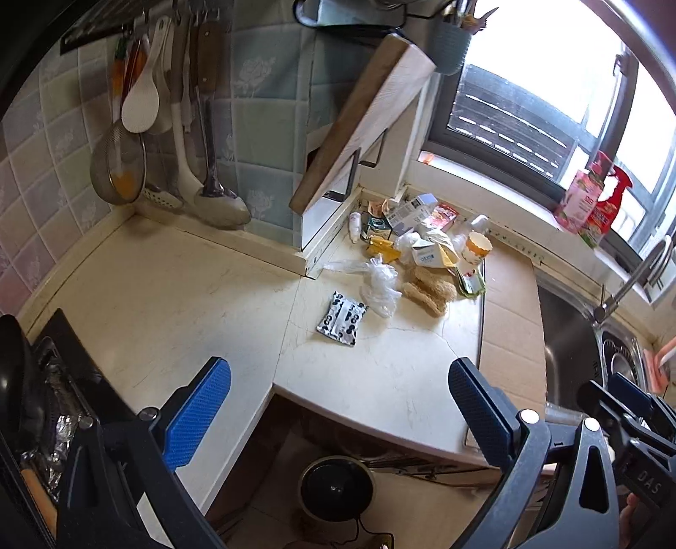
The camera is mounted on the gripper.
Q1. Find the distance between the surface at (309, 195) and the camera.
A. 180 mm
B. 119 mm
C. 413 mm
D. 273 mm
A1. D.

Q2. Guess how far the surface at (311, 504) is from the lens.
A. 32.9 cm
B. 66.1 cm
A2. B.

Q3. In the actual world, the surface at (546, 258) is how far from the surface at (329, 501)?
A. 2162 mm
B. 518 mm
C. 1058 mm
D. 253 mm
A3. C.

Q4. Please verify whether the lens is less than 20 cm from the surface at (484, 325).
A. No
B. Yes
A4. A.

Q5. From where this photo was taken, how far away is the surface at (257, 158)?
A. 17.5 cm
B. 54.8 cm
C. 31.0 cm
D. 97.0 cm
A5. C.

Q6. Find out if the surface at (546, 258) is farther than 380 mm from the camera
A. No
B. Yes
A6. B.

